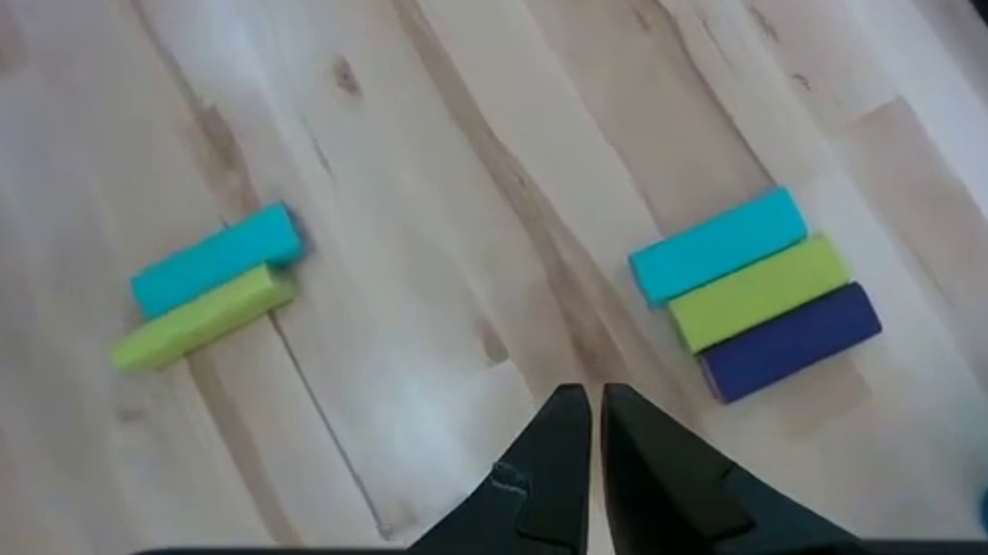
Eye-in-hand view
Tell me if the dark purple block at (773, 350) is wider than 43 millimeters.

No

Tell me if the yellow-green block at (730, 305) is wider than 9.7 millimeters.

Yes

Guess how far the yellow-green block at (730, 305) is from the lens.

27.7 centimeters

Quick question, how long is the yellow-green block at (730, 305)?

7.7 centimeters

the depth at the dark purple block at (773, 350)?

27.4 centimeters

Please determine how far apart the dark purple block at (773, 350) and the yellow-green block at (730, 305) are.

2.7 centimeters

